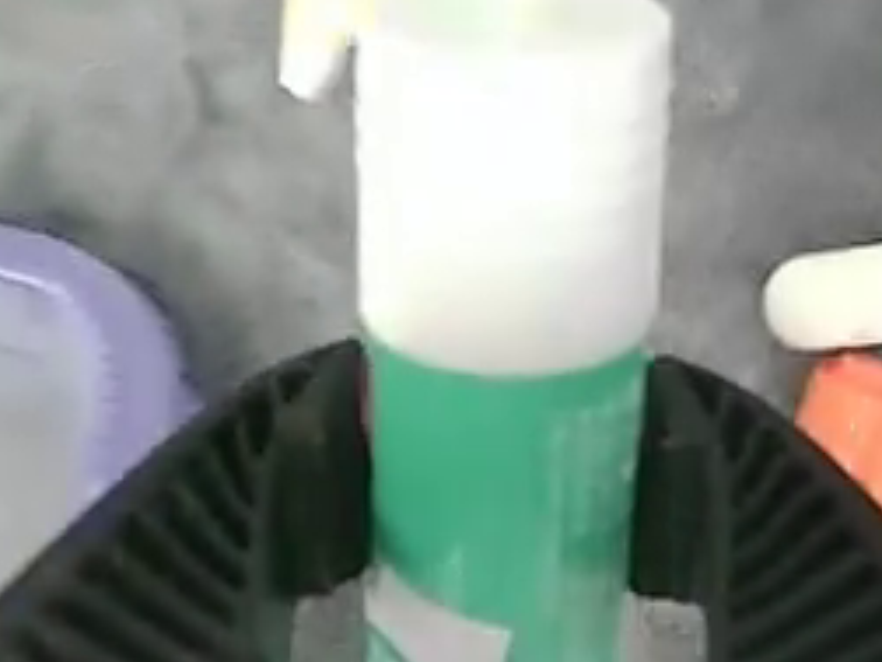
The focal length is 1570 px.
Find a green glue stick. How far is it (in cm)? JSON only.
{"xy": [512, 82], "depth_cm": 10.1}
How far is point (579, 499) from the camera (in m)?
0.117
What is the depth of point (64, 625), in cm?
9.0
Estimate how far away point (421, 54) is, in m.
0.101
